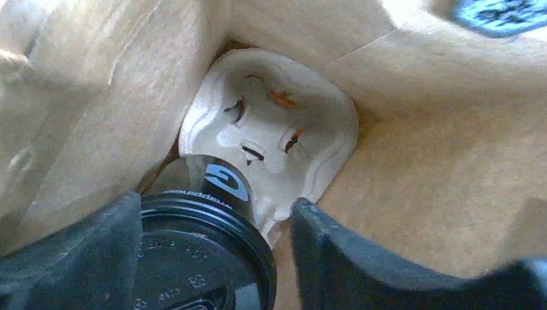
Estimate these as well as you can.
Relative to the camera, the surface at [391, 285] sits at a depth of 6.3 cm.
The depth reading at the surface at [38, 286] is 7.0 cm.
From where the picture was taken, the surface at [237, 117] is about 25.3 cm away.
